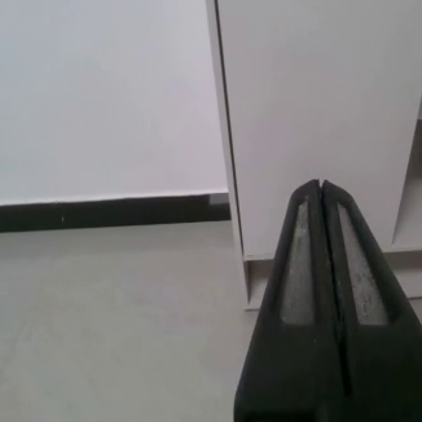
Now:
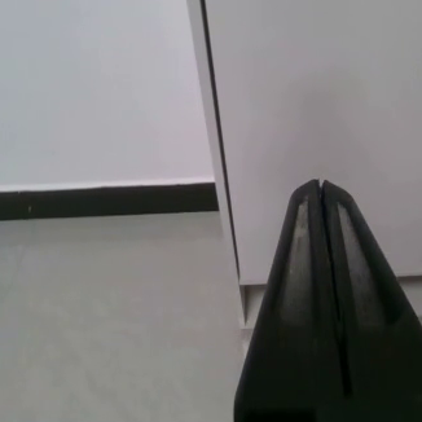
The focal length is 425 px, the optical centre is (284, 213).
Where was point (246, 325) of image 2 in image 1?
[250, 305]
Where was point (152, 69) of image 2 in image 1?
[173, 95]
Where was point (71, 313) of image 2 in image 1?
[100, 301]
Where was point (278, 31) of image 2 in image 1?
[273, 45]
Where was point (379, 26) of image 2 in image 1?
[341, 40]
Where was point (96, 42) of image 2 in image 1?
[131, 74]
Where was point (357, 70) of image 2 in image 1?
[328, 72]
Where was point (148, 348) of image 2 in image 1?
[166, 327]
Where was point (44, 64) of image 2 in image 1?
[89, 92]
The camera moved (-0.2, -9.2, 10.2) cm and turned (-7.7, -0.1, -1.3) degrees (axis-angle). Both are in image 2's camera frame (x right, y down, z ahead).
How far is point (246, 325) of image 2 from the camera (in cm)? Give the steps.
In image 1: (250, 305)
Lens distortion: small
Without the rotation = (250, 305) rotated by (7.7, 0.1, 1.3) degrees = (250, 246)
Shift in y = 246 − 325 = -79 px
Pixels from centre = 246 − 213 = 33 px
Depth = (focal length × move down − pixels from centre × move ahead) ÷ shift = (425 × (-9.2) − 33 × 10.2) ÷ (-79) = (-3910 − 336.6) ÷ (-79) = -4246.6 ÷ (-79) = 53.8 cm
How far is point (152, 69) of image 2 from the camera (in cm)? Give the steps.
In image 1: (173, 95)
Lens distortion: small
Without the rotation = (173, 95) rotated by (7.7, 0.1, 1.3) degrees = (172, 28)
Shift in y = 28 − 69 = -41 px
Pixels from centre = 28 − 213 = -185 px
Depth = (focal length × move down − pixels from centre × move ahead) ÷ shift = (425 × (-9.2) − (-185) × 10.2) ÷ (-41) = (-3910 − (-1887)) ÷ (-41) = -2023 ÷ (-41) = 49.3 cm
